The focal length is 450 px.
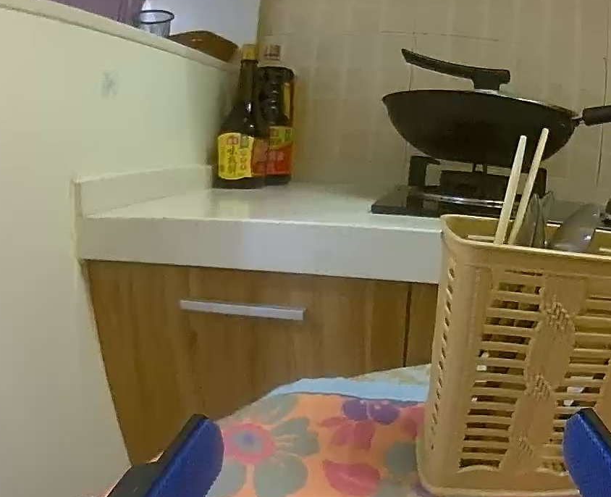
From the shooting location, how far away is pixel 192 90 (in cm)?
75.3

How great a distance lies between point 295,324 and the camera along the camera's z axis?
46.4 centimetres

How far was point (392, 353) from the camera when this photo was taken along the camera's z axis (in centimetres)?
44.4

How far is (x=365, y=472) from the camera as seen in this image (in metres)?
0.236

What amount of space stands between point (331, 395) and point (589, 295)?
20.6 centimetres

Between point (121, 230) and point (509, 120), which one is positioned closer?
point (121, 230)

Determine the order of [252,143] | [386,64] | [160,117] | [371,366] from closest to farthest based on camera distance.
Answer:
[371,366] → [160,117] → [252,143] → [386,64]

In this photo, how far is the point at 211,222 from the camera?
1.489 ft

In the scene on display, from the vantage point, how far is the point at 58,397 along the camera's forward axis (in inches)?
18.26

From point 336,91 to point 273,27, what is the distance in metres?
0.237

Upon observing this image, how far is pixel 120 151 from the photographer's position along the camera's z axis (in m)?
0.582

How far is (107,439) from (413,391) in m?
0.468

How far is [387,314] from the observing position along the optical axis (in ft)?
1.427

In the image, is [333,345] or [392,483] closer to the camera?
[392,483]

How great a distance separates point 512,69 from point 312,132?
1.577 feet

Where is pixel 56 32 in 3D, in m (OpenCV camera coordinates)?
(-0.302, -0.253, 0.416)

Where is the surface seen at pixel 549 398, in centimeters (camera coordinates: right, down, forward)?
(11.9, 7.4, 18.7)

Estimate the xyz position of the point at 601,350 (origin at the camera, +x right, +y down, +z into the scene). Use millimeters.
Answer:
(141, 47, 175)

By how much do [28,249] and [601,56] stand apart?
1132mm

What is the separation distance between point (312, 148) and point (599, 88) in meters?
0.690

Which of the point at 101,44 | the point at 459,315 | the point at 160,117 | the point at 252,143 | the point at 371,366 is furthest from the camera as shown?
the point at 252,143

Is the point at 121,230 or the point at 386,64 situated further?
the point at 386,64

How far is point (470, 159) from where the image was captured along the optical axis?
0.624 meters
